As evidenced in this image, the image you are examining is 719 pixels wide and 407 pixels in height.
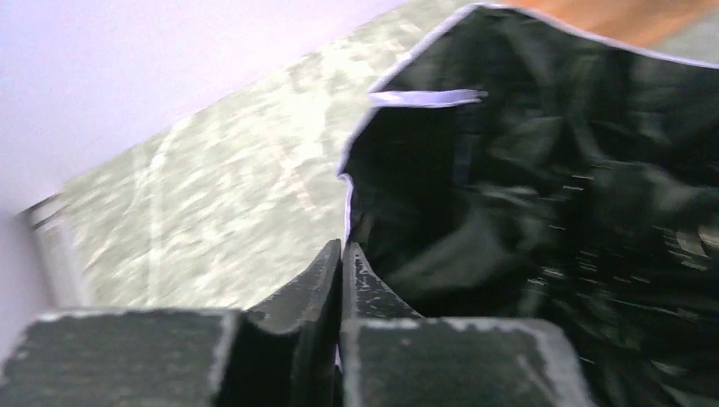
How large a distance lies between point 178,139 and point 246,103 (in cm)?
10.6

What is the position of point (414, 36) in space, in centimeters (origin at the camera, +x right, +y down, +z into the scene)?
(8.2, -25.0, 53.7)

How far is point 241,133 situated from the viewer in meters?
0.500

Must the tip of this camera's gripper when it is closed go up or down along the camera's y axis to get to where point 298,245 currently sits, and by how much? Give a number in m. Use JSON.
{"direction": "down", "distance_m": 0.030}

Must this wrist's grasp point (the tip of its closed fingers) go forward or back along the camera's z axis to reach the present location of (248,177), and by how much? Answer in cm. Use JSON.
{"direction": "forward", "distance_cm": 32.5}

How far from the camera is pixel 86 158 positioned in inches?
19.14

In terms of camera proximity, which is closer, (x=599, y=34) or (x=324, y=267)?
(x=324, y=267)

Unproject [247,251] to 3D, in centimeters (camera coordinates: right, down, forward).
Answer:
(-13.3, 5.4, 43.7)

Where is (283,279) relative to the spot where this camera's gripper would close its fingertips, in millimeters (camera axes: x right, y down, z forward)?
(-80, 67, 272)

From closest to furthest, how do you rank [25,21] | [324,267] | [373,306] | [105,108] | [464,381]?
[464,381] → [373,306] → [324,267] → [25,21] → [105,108]

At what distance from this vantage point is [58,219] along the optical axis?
1.585ft

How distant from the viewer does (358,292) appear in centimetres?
9.0

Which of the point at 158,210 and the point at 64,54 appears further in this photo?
the point at 158,210

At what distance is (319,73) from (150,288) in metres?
0.359

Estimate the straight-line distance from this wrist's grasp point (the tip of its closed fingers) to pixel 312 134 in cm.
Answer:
36.2

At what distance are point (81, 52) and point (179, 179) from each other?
170mm

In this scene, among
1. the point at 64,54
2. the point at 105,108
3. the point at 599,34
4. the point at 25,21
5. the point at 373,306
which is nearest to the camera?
the point at 373,306

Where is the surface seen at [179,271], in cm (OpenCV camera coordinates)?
(-21.4, 7.9, 43.5)

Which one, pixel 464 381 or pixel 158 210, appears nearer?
pixel 464 381

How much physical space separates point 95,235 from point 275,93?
0.299 metres

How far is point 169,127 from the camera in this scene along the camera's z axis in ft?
1.691

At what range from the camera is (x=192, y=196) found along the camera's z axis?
471mm

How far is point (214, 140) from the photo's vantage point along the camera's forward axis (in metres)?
0.500

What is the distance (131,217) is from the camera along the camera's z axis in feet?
1.533

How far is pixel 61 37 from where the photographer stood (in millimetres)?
366

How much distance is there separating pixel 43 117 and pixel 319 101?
32.4 centimetres

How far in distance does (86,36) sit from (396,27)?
1.278 feet
